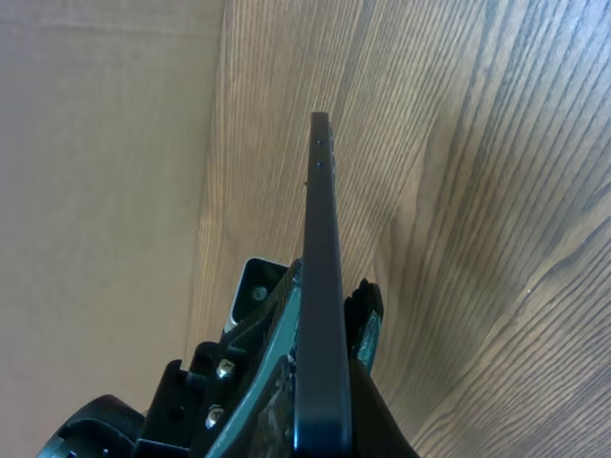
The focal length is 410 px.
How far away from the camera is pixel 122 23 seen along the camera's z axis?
367 millimetres

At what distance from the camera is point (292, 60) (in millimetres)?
384

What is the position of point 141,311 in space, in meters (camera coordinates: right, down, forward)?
(-0.233, 0.118, 0.609)

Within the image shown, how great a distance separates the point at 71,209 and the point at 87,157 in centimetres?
6.0

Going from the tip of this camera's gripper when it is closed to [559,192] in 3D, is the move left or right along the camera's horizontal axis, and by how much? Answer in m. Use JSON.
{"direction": "right", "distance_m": 0.164}

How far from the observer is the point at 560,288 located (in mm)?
283

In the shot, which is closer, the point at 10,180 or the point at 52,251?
the point at 10,180

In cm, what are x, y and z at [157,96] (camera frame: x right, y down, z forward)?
(-15.0, -13.6, 43.0)

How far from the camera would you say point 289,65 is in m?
0.388

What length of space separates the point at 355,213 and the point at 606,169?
0.204m

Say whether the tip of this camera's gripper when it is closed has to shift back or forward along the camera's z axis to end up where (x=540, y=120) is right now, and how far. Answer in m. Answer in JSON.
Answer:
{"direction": "forward", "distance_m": 0.165}

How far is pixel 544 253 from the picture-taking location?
0.283m

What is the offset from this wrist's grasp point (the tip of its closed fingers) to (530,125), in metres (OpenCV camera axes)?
(0.144, -0.104, 0.170)

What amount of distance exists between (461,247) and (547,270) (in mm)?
65

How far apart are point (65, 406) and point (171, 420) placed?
553mm

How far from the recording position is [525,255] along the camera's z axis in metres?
0.293

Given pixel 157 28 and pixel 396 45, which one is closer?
pixel 396 45

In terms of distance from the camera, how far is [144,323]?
0.630 metres

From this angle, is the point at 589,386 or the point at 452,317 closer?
the point at 589,386

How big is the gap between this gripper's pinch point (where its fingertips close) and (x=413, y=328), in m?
0.314

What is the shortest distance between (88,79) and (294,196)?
21.5 cm

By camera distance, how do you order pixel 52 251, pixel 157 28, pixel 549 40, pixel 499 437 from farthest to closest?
pixel 52 251
pixel 157 28
pixel 499 437
pixel 549 40

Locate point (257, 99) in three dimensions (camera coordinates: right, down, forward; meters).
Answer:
(-0.048, -0.134, 0.431)

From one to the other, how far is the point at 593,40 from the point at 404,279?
229 mm

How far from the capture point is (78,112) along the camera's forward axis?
385 mm

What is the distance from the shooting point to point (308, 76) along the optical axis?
1.236 ft

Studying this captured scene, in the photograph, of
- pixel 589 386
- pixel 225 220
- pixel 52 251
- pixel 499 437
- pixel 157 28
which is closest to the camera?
pixel 589 386
